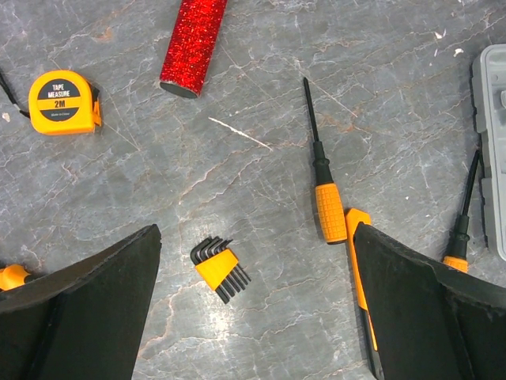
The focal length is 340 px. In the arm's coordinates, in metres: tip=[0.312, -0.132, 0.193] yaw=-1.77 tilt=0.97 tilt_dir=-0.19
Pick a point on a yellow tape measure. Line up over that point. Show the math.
Yellow tape measure: at (65, 108)
Going straight down, the gripper lands at: (261, 228)
Error right in the picture: about -0.180 m
Error up in the picture: about 0.110 m
Picture right, in the arm's axes = (cos(yaw), sin(yaw)) = (cos(-1.77), sin(-1.77)) = (-0.198, -0.980)
Picture up, in the arm's axes = (-sin(yaw), cos(yaw)) = (0.980, -0.198)
Move = error right * picture right + error up * picture up = -0.180 * (-0.198, -0.980) + 0.110 * (0.980, -0.198) = (0.143, 0.155) m
New position = tip + move = (0.312, -0.132) + (0.143, 0.155) = (0.455, 0.023) m
Length of the move = sqrt(0.143^2 + 0.155^2) = 0.211 m
Lined up to begin with (within 0.02 m)? 0.211 >= 0.02, so no
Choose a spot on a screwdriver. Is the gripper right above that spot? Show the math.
Screwdriver: at (327, 197)
Going straight down, the gripper lands at: (261, 228)
Error right in the picture: about 0.060 m
Error up in the picture: about 0.027 m
Picture right, in the arm's axes = (cos(yaw), sin(yaw)) = (cos(-1.77), sin(-1.77)) = (-0.198, -0.980)
Picture up, in the arm's axes = (-sin(yaw), cos(yaw)) = (0.980, -0.198)
Move = error right * picture right + error up * picture up = 0.060 * (-0.198, -0.980) + 0.027 * (0.980, -0.198) = (0.015, -0.064) m
New position = tip + move = (0.312, -0.132) + (0.015, -0.064) = (0.327, -0.196) m
Length of the move = sqrt(0.015^2 + (-0.064)^2) = 0.066 m
Lined up (within 0.02 m)? 0.066 >= 0.02, so no
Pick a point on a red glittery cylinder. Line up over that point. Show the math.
Red glittery cylinder: at (190, 41)
Going straight down, the gripper lands at: (261, 228)
Error right in the picture: about -0.062 m
Error up in the picture: about 0.165 m
Picture right, in the arm's axes = (cos(yaw), sin(yaw)) = (cos(-1.77), sin(-1.77)) = (-0.198, -0.980)
Picture up, in the arm's axes = (-sin(yaw), cos(yaw)) = (0.980, -0.198)
Move = error right * picture right + error up * picture up = -0.062 * (-0.198, -0.980) + 0.165 * (0.980, -0.198) = (0.174, 0.028) m
New position = tip + move = (0.312, -0.132) + (0.174, 0.028) = (0.486, -0.104) m
Length of the move = sqrt(0.174^2 + 0.028^2) = 0.176 m
Lined up to begin with (within 0.02 m)? 0.176 >= 0.02, so no
